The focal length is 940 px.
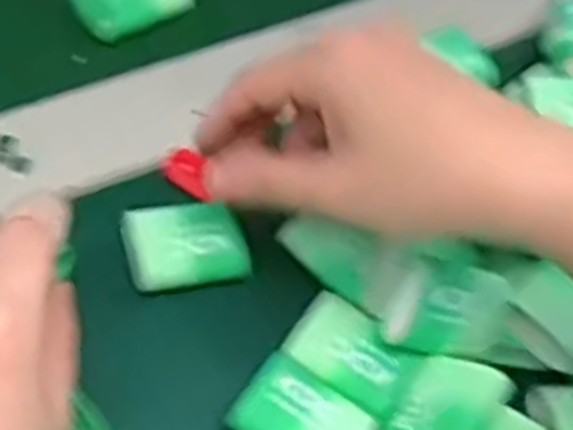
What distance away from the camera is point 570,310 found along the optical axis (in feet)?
1.206

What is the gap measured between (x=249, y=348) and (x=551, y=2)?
253 mm

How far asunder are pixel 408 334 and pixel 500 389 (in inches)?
1.49

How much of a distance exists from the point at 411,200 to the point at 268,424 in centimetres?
9.5

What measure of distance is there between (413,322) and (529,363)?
55 mm

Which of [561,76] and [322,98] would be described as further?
[561,76]

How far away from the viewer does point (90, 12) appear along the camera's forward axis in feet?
1.474

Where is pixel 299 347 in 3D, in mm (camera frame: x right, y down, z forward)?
(4, 50, 363)

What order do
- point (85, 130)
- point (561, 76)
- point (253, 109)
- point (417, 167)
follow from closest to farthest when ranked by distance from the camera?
point (417, 167)
point (253, 109)
point (85, 130)
point (561, 76)

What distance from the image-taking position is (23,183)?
1.267 feet

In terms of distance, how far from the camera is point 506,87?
446 mm

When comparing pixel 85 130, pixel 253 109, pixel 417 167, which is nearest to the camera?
pixel 417 167

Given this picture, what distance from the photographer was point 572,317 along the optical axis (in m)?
0.368

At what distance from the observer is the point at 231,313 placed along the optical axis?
0.372 meters

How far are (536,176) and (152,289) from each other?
0.476 ft

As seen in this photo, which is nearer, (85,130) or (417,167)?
(417,167)

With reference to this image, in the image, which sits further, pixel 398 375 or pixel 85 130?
pixel 85 130

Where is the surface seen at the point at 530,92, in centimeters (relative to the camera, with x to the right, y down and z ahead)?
(10.4, -5.4, 44.3)

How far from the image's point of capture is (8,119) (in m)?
0.403

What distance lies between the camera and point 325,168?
0.326 m

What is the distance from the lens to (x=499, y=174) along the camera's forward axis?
0.308 meters

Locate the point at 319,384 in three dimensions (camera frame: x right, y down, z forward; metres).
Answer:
(0.011, 0.062, 0.356)

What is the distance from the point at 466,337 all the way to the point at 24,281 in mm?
173
